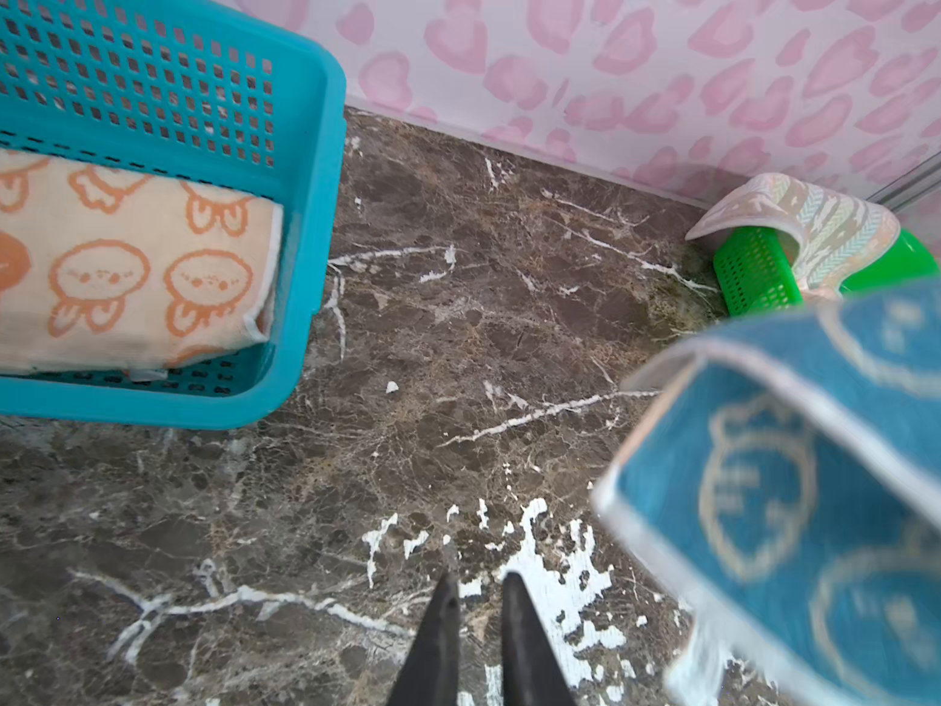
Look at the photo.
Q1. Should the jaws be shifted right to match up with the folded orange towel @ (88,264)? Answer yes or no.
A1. No

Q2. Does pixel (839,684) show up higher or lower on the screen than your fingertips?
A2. Lower

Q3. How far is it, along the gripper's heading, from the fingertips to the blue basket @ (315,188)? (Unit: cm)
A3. 19.7 centimeters

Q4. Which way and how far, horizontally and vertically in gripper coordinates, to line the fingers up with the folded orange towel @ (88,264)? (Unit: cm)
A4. Left: 23.1 centimeters, up: 2.8 centimeters

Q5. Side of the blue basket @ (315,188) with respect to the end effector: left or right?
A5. Left

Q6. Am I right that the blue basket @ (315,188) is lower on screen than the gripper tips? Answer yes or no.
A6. No

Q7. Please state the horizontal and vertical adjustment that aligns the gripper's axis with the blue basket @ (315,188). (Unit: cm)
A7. Left: 9.2 centimeters, up: 6.6 centimeters

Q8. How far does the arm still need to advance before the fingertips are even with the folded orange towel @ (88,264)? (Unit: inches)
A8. 7.3 inches

